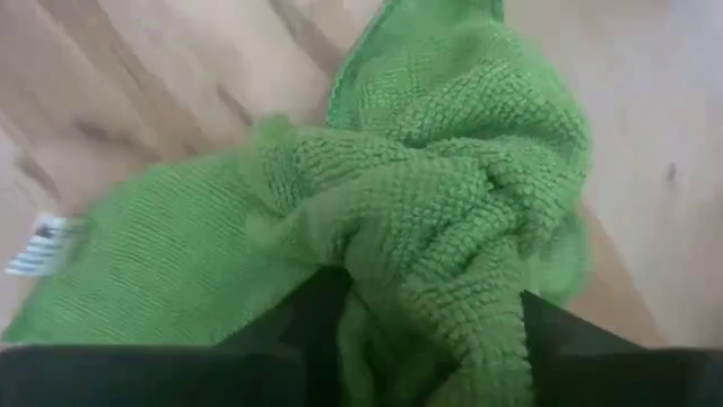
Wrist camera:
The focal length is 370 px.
Straight-line range from the fingertips to the cloth @ (x=453, y=266): 3.2 centimeters.
